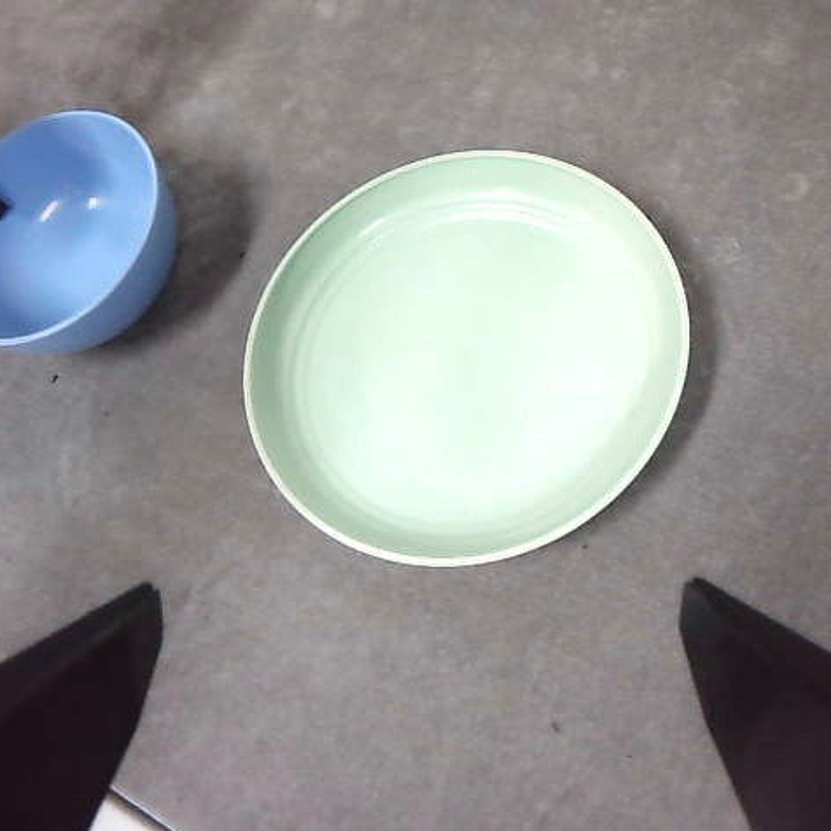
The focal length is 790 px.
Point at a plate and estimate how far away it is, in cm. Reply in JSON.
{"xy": [471, 350], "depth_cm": 36.9}
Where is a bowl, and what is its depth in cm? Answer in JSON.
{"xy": [51, 228], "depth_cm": 45.2}
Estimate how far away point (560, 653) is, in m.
0.317
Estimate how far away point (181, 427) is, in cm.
40.1
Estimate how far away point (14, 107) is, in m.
0.521
